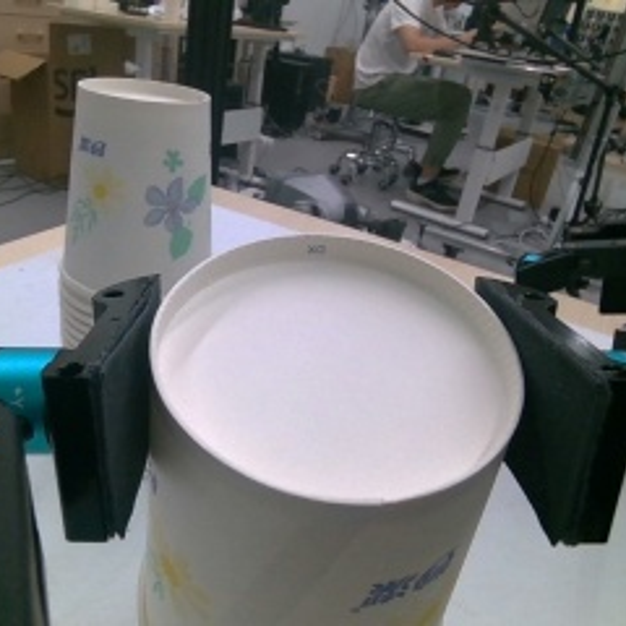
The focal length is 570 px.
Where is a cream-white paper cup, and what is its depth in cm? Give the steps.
Location: (142, 183)
Opposite edges: (69, 185), (209, 185)
Apparent size = 209 - 69 = 140 px
Physical size ≈ 5.7 cm
Distance = focal length · physical size / apparent size = 570 · 5.7 / 140 = 23.2 cm
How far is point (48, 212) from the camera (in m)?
2.237
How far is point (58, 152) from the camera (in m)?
2.462
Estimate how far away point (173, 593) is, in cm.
8.8
